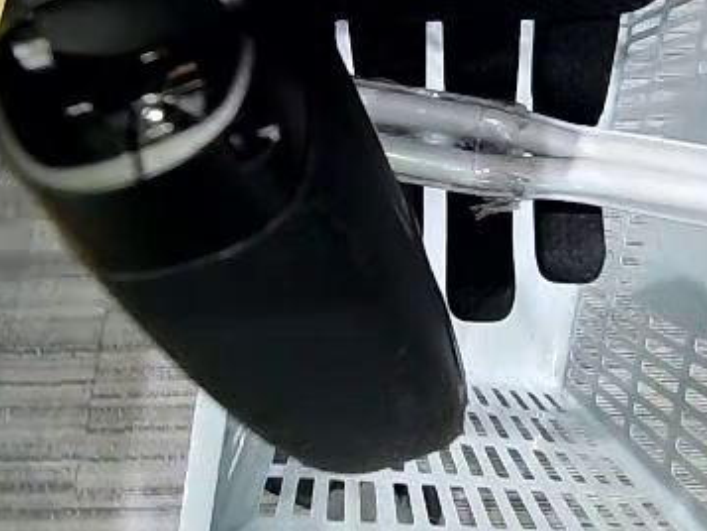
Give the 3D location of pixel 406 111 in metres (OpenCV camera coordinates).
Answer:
(0.009, -0.026, 0.098)

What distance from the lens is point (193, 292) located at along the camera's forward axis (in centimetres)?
6.5

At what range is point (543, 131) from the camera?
0.327 feet

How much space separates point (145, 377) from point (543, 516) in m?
0.506

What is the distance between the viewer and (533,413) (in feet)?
1.348

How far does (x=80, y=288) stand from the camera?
735 millimetres

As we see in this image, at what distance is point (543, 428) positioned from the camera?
38.5 centimetres

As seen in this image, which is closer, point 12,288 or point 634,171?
point 634,171

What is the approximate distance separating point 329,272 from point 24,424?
2.403 ft

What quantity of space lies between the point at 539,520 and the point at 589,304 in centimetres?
19.7

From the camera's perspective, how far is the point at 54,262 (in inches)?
29.54

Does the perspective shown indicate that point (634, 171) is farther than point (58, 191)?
Yes

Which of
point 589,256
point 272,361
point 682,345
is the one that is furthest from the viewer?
point 682,345

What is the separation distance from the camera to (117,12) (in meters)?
0.055

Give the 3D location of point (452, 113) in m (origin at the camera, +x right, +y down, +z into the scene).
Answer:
(0.017, -0.026, 0.099)

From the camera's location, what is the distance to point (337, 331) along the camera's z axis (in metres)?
0.075

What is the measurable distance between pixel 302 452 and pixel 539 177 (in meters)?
0.061

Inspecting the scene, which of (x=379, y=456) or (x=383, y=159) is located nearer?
(x=383, y=159)

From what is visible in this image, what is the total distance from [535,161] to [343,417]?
2.14 inches

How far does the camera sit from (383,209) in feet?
0.234

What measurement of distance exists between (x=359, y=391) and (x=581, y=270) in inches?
3.12

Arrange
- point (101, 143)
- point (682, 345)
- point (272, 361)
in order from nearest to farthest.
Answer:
point (101, 143), point (272, 361), point (682, 345)

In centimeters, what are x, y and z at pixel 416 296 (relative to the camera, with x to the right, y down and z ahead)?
(0.9, 0.4, 8.1)
